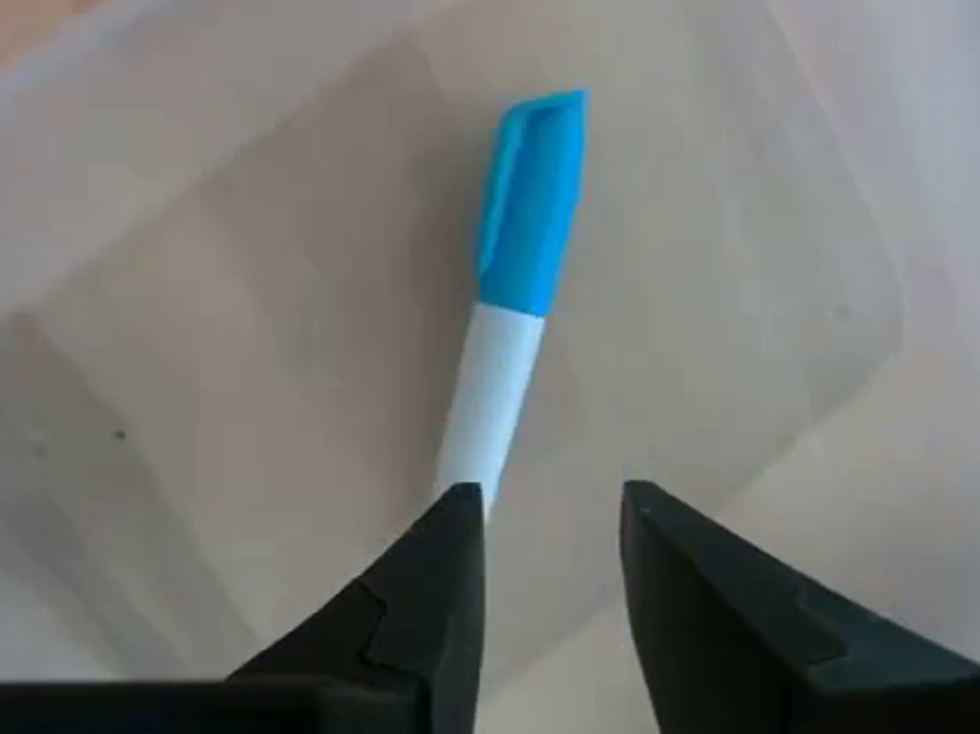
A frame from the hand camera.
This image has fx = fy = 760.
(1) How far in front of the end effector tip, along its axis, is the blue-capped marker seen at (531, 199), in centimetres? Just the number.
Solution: 2.9
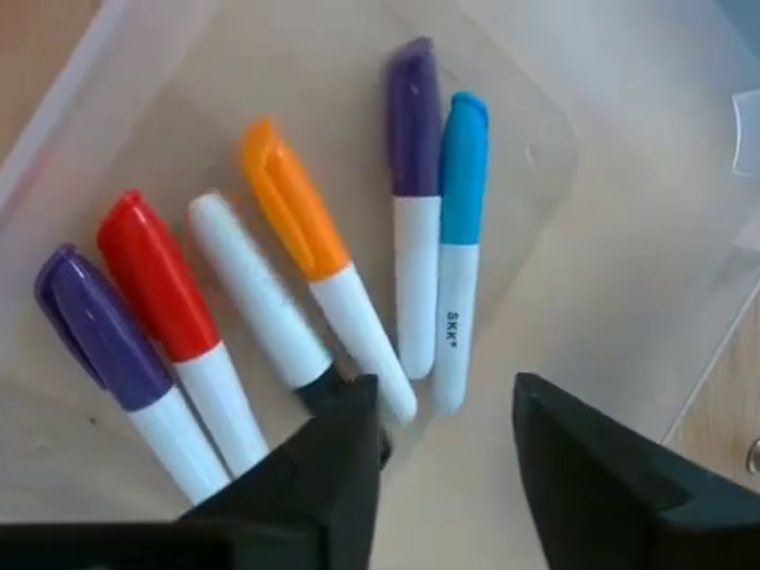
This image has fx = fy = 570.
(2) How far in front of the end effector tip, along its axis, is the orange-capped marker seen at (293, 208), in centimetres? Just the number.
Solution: 3.5
